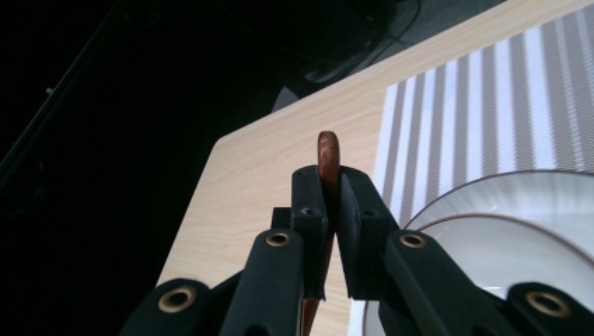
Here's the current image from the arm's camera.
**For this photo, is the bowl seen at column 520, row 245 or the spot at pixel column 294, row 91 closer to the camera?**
bowl seen at column 520, row 245

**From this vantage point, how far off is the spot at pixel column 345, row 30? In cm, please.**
149.3

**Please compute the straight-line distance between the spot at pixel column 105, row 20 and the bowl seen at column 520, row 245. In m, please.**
1.449

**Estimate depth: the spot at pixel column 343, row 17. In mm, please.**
1449

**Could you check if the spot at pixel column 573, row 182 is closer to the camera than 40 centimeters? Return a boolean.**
true

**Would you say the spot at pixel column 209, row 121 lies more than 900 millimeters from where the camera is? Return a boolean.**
true

